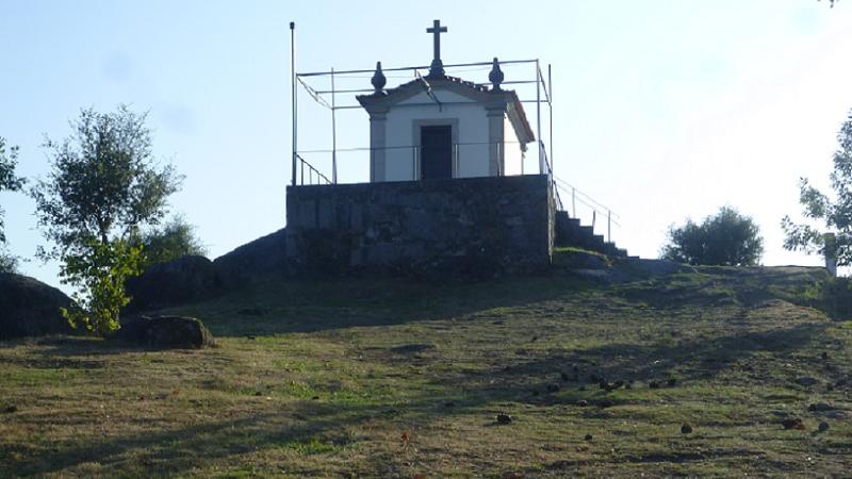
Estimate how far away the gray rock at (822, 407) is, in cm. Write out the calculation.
Edges: (807, 407), (834, 406)
True size: about 31.9 cm
Size in the image = sqrt((834 - 807)^2 + (407 - 406)^2) = 27 px
Focal length: about 1310 px
Distance = focal length * true size / size in the image = 1310 * 31.9 / 27 = 1547.7 cm
